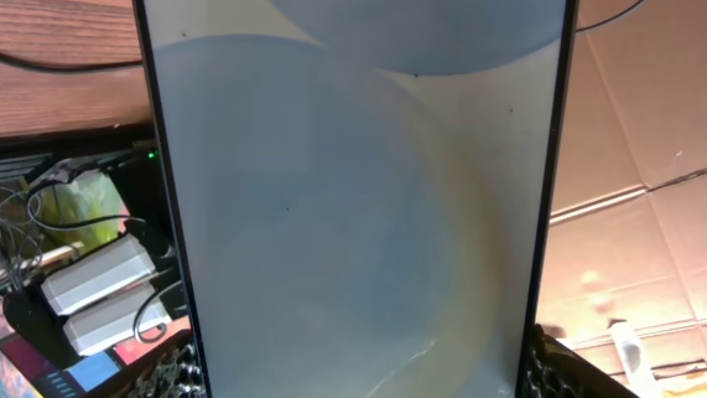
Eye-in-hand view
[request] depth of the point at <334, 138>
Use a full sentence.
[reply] The range from the camera to the point at <334, 138> is 75 mm.
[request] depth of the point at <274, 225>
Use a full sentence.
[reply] The range from the camera to the point at <274, 225> is 80 mm.
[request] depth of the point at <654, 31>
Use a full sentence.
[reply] The range from the camera to the point at <654, 31> is 702 mm.
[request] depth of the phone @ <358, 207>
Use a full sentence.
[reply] The range from the camera to the phone @ <358, 207> is 78 mm.
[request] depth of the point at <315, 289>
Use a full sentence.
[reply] The range from the camera to the point at <315, 289> is 84 mm.
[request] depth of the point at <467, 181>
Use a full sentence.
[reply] The range from the camera to the point at <467, 181> is 76 mm.
